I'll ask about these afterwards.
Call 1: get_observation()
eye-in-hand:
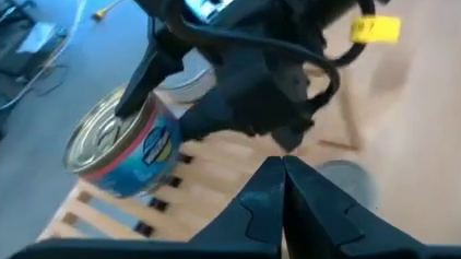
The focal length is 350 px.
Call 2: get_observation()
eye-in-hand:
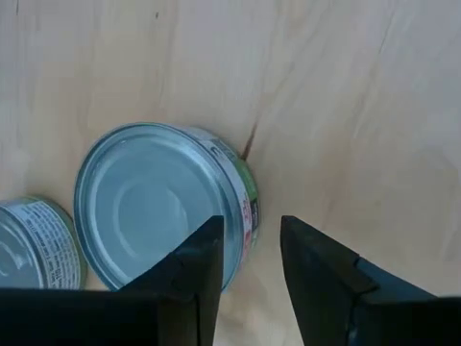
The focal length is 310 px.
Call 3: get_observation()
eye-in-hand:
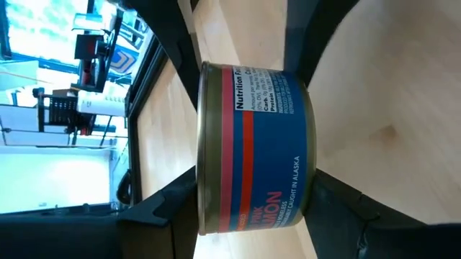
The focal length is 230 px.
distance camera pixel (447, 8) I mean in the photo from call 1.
550 mm
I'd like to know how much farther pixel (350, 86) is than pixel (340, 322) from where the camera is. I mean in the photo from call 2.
64 mm
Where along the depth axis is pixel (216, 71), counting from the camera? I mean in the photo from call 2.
147 mm
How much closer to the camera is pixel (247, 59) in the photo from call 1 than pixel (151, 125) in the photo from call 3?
295 mm
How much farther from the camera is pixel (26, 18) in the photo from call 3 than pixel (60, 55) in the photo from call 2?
2588 mm
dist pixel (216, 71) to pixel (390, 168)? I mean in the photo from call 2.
87 mm
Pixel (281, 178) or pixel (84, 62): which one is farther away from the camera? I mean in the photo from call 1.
pixel (84, 62)
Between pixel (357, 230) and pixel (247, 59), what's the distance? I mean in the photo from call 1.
144 mm
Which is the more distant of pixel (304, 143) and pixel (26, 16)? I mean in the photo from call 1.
pixel (26, 16)
